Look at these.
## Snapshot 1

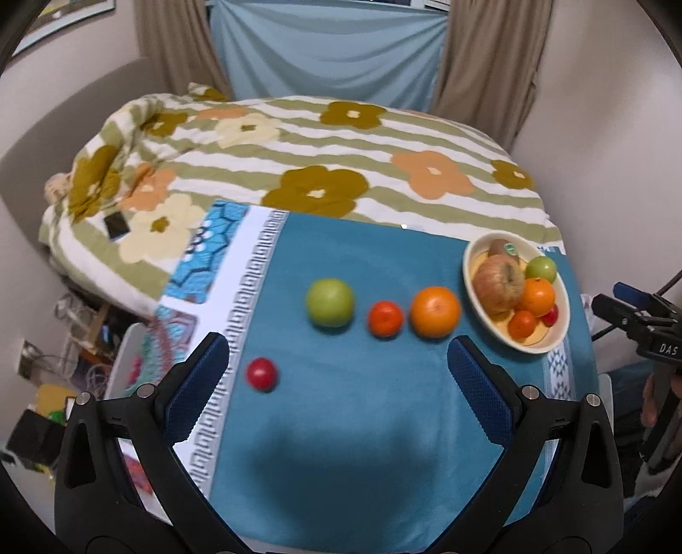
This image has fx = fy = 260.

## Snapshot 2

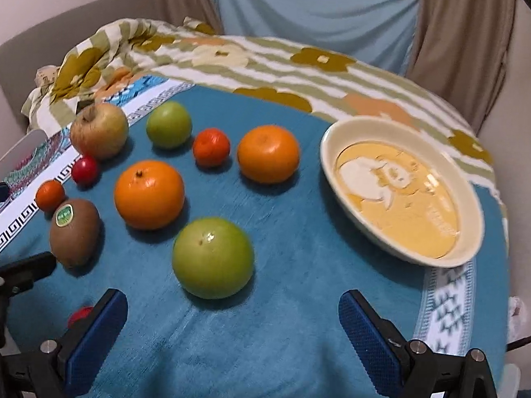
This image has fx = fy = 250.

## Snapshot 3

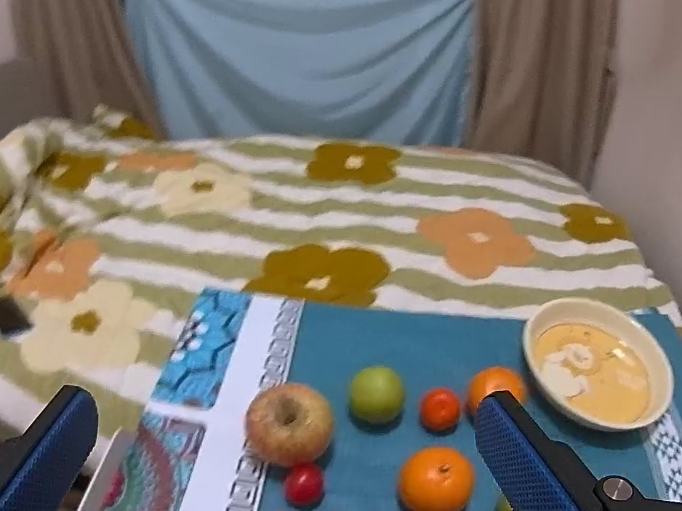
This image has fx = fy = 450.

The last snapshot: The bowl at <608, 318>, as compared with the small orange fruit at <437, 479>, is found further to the right in the image.
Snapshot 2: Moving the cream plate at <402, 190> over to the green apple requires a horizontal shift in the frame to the left.
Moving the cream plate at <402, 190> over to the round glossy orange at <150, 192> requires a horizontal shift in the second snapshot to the left.
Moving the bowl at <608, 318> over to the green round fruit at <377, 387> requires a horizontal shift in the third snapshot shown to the left.
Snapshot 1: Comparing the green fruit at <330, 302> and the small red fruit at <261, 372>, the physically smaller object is the small red fruit.
